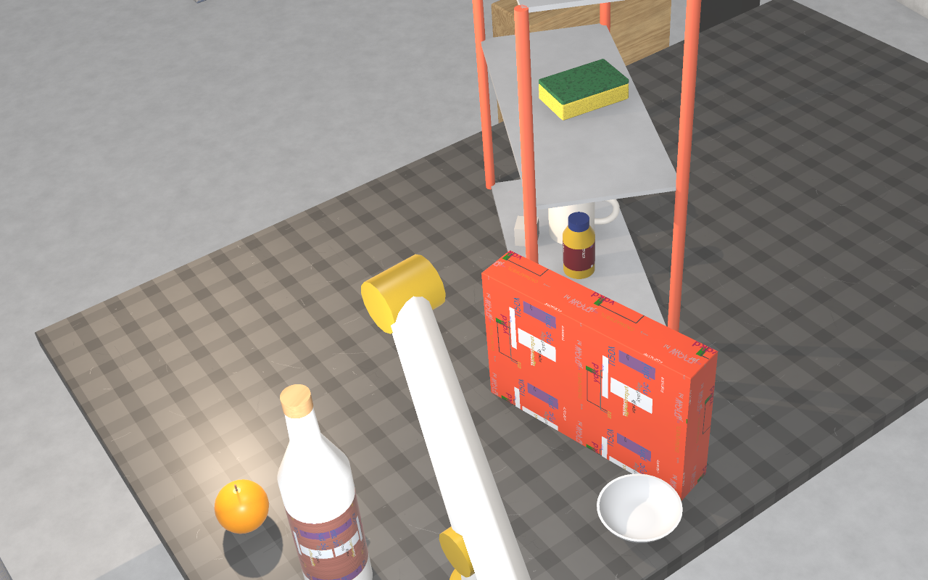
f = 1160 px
Question: The bottle at (578, 246) and the point at (650, 406): which of them is farther from the lens?
Answer: The bottle at (578, 246).

Question: Is the point at (655, 309) at less than 0.68 metres from the camera?
Answer: No.

Question: What distance separates the sponge at (583, 89) from the camera? Answer in m.
Answer: ~1.51 metres.

Question: I want to know how far the bowl at (639, 507) is from the camera. Answer in m.
Answer: ~1.36 metres.

Question: Checking: how far is the point at (499, 471) from my camera right now? Answer in m.
Answer: ~1.42 metres.

Question: Please report the distance between the lens and the point at (593, 395). Answer in m.
Answer: ~1.37 metres.

Question: please estimate depth for the point at (333, 266)
Answer in m.
Answer: ~1.74 metres.

Question: Does the point at (870, 244) lie beyond 2 metres of the camera?
Answer: No.

